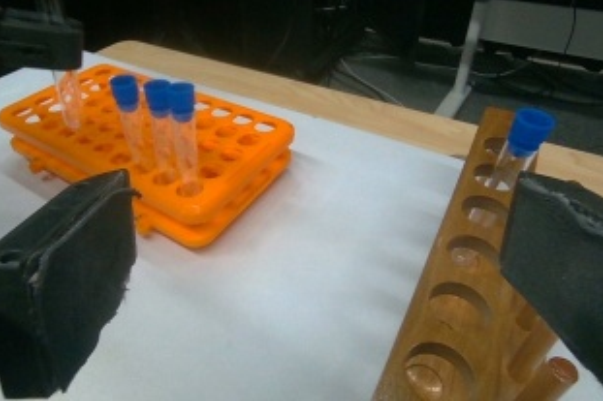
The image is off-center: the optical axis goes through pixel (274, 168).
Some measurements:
Operator: Write the position of the blue-capped tube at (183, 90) relative to the camera as x, y, z, in cm, using the axes x right, y up, z forward.
Robot: (-5.1, 4.4, 23.6)
